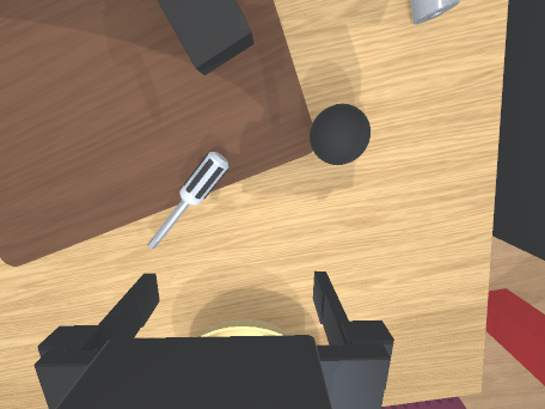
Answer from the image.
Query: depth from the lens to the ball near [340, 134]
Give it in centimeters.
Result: roughly 15.8 centimeters
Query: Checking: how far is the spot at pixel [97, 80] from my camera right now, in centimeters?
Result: roughly 18.7 centimeters
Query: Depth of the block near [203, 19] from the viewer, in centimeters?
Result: roughly 15.6 centimeters
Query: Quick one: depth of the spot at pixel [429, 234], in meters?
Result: roughly 0.228 meters
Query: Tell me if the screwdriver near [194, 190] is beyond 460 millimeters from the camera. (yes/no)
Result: no
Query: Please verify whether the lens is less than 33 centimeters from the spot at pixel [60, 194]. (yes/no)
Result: yes
